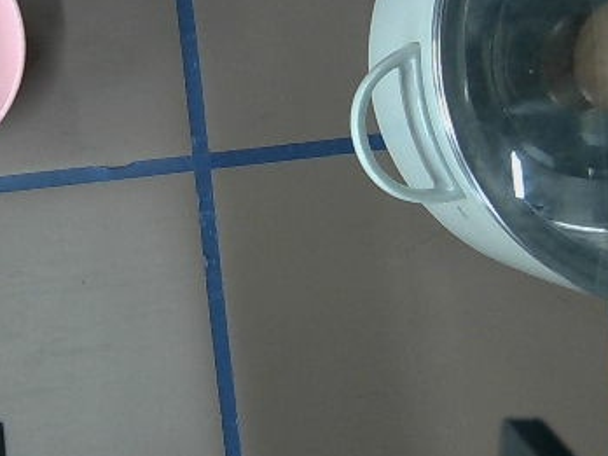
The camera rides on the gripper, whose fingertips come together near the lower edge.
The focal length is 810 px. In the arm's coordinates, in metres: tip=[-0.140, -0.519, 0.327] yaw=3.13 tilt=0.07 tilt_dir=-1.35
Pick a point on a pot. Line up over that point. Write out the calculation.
Pot: at (551, 86)
Spot straight below the gripper: (215, 225)
Gap right in the picture ~ 0.168 m
Gap up in the picture ~ 0.079 m
Picture right, in the arm's axes = (cos(yaw), sin(yaw)) = (cos(3.13), sin(3.13)) = (-1.000, 0.012)
Picture up, in the arm's axes = (-sin(yaw), cos(yaw)) = (-0.012, -1.000)
Move = gap right * picture right + gap up * picture up = 0.168 * (-1.000, 0.012) + 0.079 * (-0.012, -1.000) = (-0.169, -0.077) m
Target = tip + move = (-0.140, -0.519) + (-0.169, -0.077) = (-0.309, -0.596) m
Distance to move = sqrt((-0.169)**2 + (-0.077)**2) = 0.186 m
Already lined up (within 0.02 m)? 0.186 >= 0.02, so no
